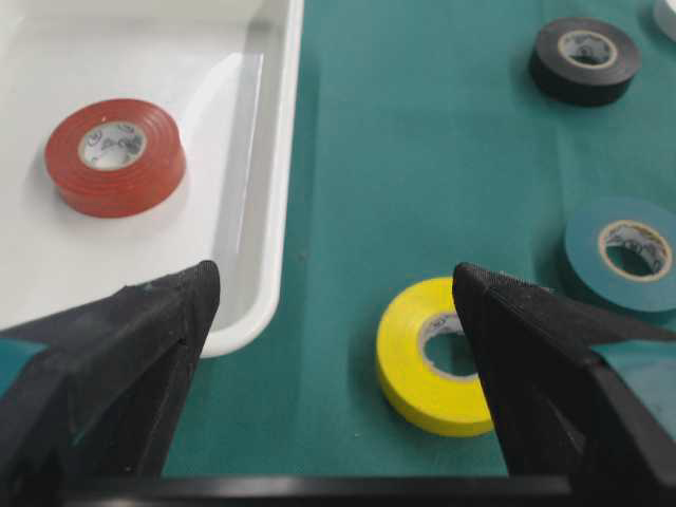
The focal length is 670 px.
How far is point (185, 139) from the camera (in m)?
0.41
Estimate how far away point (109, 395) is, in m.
0.10
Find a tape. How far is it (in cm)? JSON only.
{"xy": [445, 404], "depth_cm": 29.6}
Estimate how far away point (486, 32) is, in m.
0.47
